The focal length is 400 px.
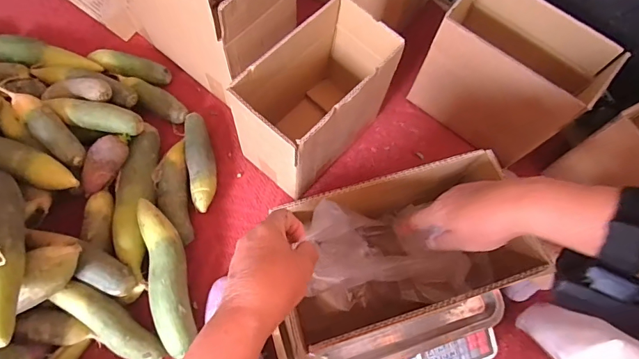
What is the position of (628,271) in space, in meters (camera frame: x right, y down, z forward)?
(0.211, 0.062, 0.285)

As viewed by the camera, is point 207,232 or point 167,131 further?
point 167,131

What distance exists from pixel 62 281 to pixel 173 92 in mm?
441

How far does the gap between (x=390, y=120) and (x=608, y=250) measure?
63.0 cm

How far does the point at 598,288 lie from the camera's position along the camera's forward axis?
0.30 meters

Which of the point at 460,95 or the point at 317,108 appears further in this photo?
the point at 317,108

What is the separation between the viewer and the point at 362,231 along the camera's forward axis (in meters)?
0.50

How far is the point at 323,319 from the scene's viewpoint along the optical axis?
0.51 meters

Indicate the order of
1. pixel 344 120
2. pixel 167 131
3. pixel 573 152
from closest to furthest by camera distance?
pixel 344 120 → pixel 573 152 → pixel 167 131

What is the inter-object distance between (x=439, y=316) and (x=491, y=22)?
0.55 m

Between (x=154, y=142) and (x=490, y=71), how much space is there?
629 millimetres

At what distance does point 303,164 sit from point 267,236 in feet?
1.07

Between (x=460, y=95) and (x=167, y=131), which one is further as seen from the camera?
(x=167, y=131)

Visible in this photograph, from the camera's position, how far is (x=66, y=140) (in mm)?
704

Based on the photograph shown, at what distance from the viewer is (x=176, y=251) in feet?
2.27

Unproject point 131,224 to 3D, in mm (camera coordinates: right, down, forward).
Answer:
(-335, 78, 714)

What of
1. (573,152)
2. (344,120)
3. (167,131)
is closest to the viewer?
(344,120)

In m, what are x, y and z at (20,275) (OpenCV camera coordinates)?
(-0.409, 0.129, 0.549)

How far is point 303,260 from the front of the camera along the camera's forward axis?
0.33m

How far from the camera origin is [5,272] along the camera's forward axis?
0.52 metres

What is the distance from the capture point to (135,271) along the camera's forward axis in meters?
0.69

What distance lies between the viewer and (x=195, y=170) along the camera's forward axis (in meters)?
0.77

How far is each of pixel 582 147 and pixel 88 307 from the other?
87.0 centimetres
